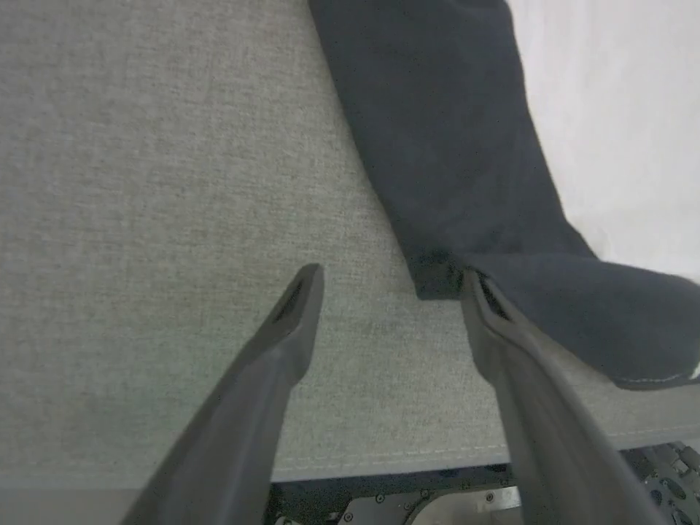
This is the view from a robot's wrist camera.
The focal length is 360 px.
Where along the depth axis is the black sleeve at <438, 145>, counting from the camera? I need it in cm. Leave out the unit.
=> 13.4
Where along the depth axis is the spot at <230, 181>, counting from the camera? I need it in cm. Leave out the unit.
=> 12.3
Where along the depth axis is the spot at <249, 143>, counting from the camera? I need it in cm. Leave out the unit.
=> 12.3
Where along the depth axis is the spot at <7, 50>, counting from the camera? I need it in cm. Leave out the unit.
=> 11.2
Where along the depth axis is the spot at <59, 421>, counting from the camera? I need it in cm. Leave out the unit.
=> 11.7
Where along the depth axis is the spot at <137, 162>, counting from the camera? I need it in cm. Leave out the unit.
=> 11.8
